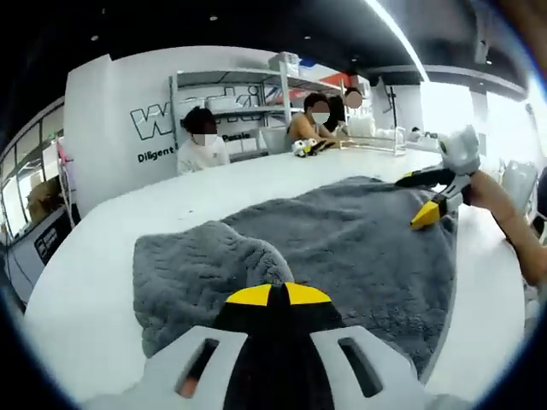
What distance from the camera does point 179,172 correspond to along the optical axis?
1168 millimetres

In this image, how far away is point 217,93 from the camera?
2280 mm

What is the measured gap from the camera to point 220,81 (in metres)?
2.139

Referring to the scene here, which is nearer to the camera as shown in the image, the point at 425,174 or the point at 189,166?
the point at 425,174

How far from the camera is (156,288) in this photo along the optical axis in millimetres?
138

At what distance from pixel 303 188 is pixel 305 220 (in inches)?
7.14

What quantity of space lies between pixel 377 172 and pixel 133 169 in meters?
2.627

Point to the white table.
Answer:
(94, 273)

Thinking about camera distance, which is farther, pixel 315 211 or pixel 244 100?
pixel 244 100

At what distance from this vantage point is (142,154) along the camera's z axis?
1.872 meters

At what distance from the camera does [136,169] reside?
1.864 metres

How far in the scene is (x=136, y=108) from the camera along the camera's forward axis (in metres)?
1.615

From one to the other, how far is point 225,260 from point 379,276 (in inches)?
6.37

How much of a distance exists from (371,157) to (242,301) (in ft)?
3.093

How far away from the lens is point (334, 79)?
3.757 meters

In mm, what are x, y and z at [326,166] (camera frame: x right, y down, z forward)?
(185, -144, 653)

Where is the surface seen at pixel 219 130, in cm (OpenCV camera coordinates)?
(-85.9, -112.5, 245.5)

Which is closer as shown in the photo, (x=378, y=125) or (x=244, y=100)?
(x=244, y=100)
